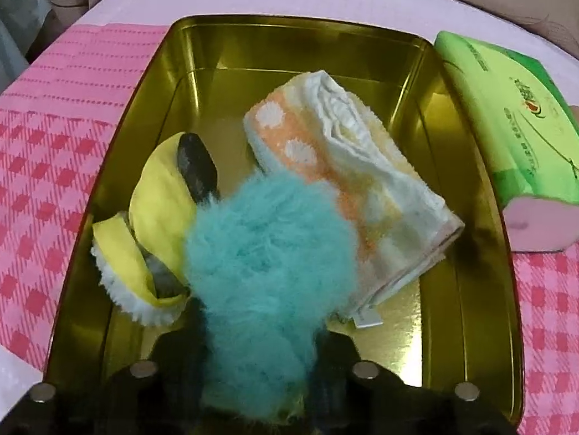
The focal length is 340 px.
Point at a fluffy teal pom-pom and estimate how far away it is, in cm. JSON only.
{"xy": [270, 254], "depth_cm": 10.9}
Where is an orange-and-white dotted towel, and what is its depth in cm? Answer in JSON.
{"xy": [316, 131], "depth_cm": 16.2}
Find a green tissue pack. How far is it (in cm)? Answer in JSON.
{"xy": [503, 89], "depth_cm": 14.2}
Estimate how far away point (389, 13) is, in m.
0.295
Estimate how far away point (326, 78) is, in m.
0.173
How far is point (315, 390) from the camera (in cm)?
7.3
